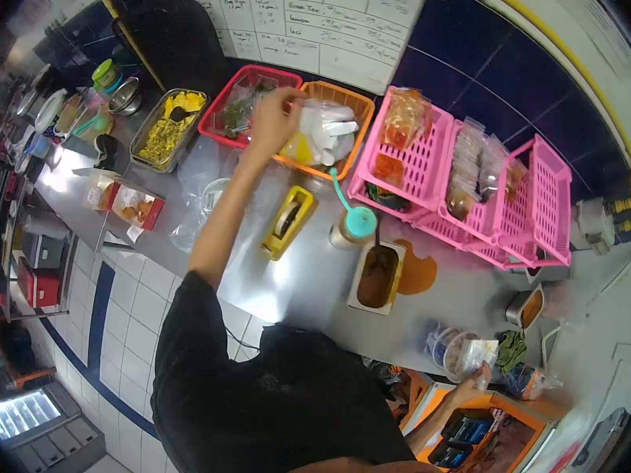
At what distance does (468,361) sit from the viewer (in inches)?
17.69

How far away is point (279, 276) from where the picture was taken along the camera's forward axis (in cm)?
65.6

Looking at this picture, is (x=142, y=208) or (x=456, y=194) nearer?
(x=456, y=194)

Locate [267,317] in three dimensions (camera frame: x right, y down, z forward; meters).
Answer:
(-0.136, 0.230, 0.653)

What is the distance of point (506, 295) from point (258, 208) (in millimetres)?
983

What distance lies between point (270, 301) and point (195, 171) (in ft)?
1.516

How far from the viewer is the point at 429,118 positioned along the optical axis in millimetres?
535

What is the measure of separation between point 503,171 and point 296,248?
0.641m

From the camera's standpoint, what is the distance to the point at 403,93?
0.521 metres

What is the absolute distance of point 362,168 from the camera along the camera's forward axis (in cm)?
50.5

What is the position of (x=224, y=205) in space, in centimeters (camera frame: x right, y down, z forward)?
(-13.6, -4.7, 34.7)

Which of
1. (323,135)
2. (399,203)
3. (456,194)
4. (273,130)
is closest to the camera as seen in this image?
(273,130)

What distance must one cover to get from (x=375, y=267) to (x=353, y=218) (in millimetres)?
220

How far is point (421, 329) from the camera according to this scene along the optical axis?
2.158 feet

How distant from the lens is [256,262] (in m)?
0.653

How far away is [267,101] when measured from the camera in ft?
1.117

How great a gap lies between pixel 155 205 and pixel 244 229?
0.304 meters

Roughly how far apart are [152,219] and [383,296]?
717mm

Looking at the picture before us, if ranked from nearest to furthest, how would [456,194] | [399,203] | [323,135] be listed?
[456,194]
[323,135]
[399,203]

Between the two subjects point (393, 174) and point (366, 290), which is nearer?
point (393, 174)

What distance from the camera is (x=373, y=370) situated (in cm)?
114.7

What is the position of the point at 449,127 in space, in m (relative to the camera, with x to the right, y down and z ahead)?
(0.356, -0.289, 0.530)

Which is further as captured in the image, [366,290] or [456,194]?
[366,290]
